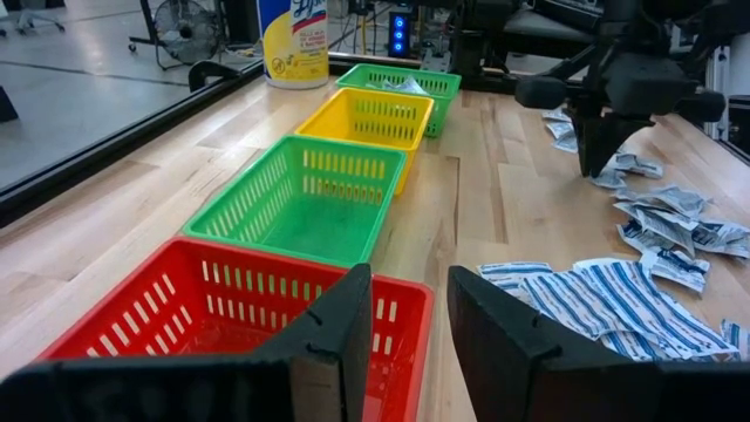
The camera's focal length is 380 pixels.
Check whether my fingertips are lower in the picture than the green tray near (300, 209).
yes
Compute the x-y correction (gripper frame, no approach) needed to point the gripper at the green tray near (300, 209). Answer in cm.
8.7 cm to the left, then 6.5 cm down
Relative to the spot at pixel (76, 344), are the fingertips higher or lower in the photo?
higher
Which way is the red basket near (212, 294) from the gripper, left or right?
left
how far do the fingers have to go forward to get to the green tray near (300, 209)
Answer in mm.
253 mm
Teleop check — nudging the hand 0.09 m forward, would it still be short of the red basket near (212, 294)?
yes
